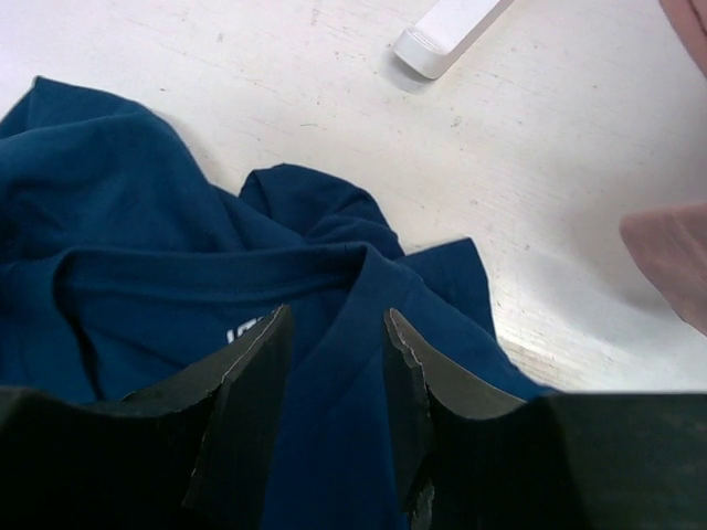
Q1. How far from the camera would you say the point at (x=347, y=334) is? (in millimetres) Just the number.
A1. 173

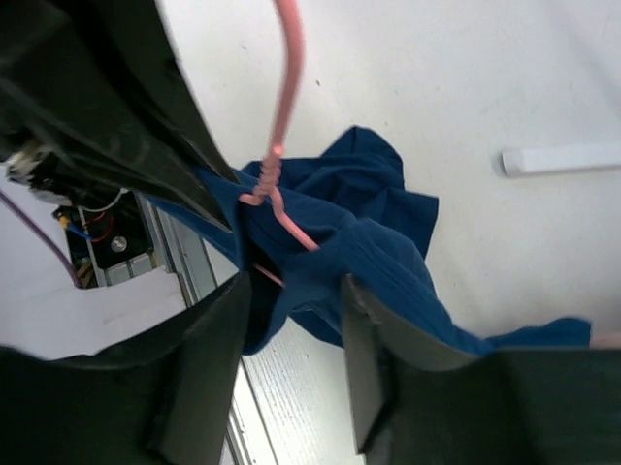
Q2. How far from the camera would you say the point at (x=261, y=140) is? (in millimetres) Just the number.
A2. 485

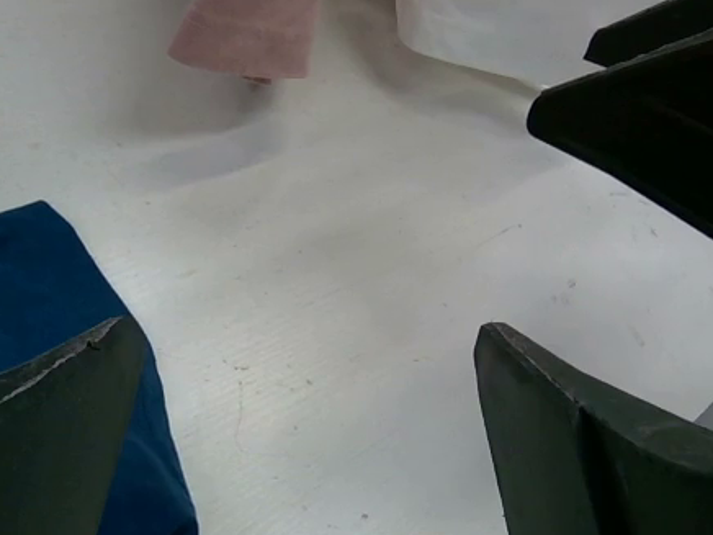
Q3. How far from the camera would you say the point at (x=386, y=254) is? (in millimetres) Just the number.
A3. 362

